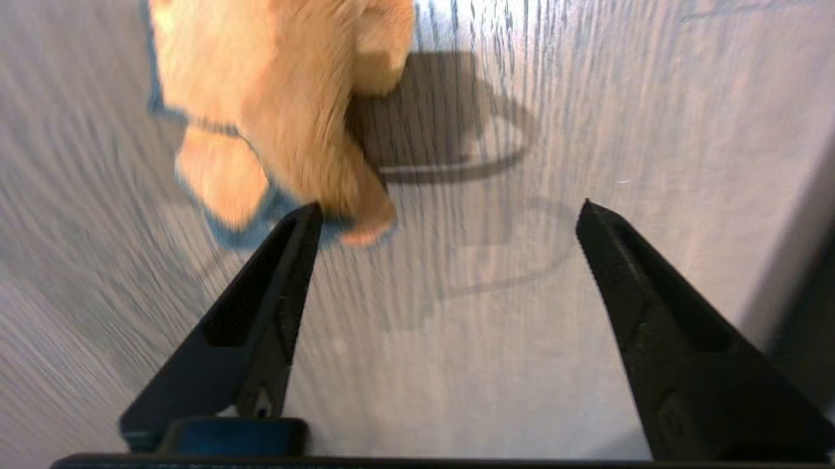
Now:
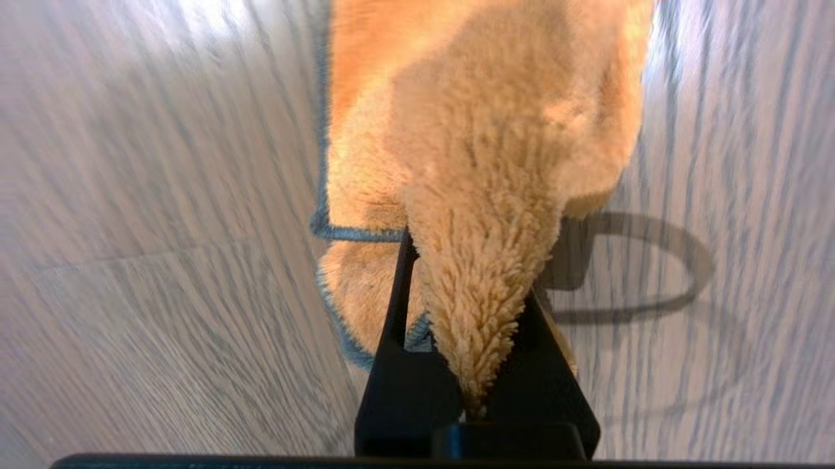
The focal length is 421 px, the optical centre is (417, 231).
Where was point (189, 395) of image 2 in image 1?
[49, 289]
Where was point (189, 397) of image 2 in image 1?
[49, 291]
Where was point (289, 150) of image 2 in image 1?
[123, 20]
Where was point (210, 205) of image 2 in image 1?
[41, 79]
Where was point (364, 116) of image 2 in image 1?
out of view
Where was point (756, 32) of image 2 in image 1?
out of view
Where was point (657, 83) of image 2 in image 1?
out of view
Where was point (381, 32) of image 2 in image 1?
out of view
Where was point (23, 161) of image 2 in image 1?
out of view
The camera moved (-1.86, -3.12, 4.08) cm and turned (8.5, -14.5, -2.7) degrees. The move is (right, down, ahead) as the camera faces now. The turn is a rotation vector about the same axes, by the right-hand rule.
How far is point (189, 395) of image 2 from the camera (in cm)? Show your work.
Match in image 1: (49, 289)
Lens distortion: small
With the camera's turn undone = (49, 289) rotated by (-8.5, 14.5, 2.7) degrees = (196, 327)
Parallax in y = 327 − 395 = -68 px
Pixels from centre = 327 − 231 = 96 px
Depth = (focal length × move down − pixels from centre × move ahead) ÷ parallax = (421 × (-3.12) − 96 × 4.08) ÷ (-68) = (-1313.52 − 391.68) ÷ (-68) = -1705.2 ÷ (-68) = 25.1 cm
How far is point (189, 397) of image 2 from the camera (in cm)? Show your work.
Match in image 1: (49, 291)
Lens distortion: small
With the camera's turn undone = (49, 291) rotated by (-8.5, 14.5, 2.7) degrees = (196, 329)
Parallax in y = 329 − 397 = -68 px
Pixels from centre = 329 − 231 = 98 px
Depth = (focal length × move down − pixels from centre × move ahead) ÷ parallax = (421 × (-3.12) − 98 × 4.08) ÷ (-68) = (-1313.52 − 399.84) ÷ (-68) = -1713.36 ÷ (-68) = 25.2 cm
